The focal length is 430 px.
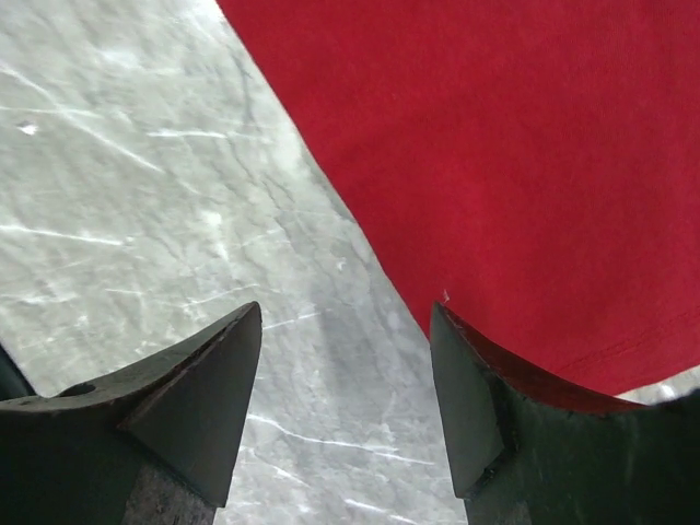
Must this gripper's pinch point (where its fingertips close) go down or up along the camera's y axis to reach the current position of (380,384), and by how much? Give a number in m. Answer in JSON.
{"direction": "down", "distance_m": 0.043}

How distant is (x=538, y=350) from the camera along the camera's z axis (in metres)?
0.198

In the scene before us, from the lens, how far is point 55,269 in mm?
194

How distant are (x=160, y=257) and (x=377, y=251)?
0.096 meters

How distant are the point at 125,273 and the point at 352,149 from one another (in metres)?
0.118

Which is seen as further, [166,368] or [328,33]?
[328,33]

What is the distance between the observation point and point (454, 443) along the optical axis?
0.109 metres

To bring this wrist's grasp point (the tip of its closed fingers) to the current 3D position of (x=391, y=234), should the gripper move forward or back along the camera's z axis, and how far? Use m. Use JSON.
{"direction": "forward", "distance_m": 0.029}

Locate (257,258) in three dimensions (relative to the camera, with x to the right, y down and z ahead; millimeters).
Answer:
(-44, -1, 187)

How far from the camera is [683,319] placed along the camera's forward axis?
0.188 meters

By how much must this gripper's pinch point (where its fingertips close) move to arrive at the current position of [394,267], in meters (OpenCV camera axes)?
(0.021, -0.015, 0.035)

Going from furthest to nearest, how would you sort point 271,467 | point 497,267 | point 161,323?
1. point 271,467
2. point 161,323
3. point 497,267

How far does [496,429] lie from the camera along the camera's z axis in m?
0.075

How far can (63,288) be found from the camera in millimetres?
198

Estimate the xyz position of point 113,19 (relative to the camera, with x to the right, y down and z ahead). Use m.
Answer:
(-0.088, -0.086, 0.152)

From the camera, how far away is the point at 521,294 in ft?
0.612

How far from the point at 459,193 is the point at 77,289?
0.583ft

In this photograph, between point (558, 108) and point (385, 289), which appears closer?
point (558, 108)

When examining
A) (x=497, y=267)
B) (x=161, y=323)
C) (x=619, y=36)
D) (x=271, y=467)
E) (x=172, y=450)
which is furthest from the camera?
(x=271, y=467)

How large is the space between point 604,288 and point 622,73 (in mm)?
86

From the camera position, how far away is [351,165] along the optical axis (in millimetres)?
168

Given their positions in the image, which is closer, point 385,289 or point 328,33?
point 328,33

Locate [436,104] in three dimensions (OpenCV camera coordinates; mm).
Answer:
(29, -57, 157)

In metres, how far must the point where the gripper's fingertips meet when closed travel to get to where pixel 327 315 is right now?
0.049

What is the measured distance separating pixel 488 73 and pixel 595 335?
12.4 cm

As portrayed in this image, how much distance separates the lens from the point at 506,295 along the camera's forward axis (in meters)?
0.187

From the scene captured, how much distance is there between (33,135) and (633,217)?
0.796 feet
